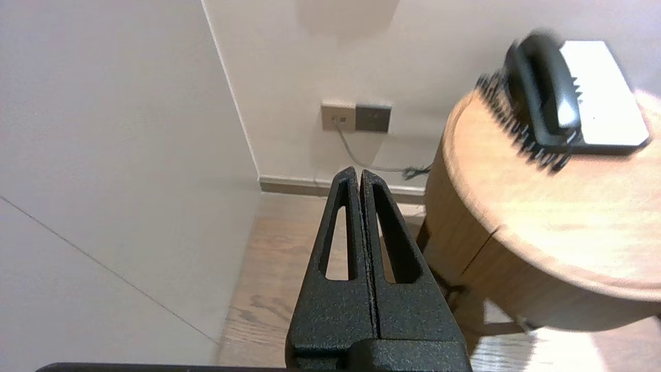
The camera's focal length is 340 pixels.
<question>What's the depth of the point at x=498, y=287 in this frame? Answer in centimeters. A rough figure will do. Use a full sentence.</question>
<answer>The point at x=498, y=287 sits 46 centimeters from the camera.</answer>
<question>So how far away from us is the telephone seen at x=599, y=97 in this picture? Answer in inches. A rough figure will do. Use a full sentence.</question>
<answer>The camera sees the telephone seen at x=599, y=97 at a depth of 19 inches.</answer>
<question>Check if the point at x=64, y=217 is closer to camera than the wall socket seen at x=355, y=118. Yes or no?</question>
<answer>Yes.</answer>
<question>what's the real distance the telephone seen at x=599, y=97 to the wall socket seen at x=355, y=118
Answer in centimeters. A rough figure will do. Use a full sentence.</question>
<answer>The wall socket seen at x=355, y=118 lies at a distance from the telephone seen at x=599, y=97 of about 49 centimeters.</answer>
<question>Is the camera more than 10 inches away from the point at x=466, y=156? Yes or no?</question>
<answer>Yes.</answer>
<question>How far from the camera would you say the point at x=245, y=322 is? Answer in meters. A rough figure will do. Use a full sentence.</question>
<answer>The estimated depth of the point at x=245, y=322 from the camera is 0.91 meters.</answer>
